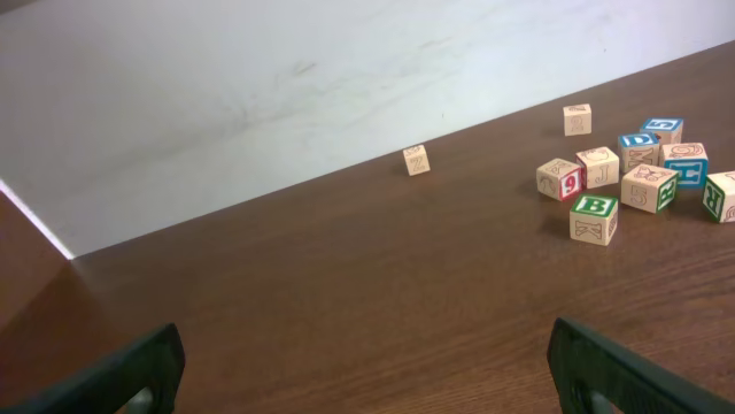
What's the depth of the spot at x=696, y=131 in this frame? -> 16.5 inches
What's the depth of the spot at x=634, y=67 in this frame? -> 23.5 inches
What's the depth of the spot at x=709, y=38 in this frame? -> 23.0 inches
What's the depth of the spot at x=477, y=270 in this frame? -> 13.5 inches
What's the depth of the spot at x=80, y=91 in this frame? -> 21.4 inches
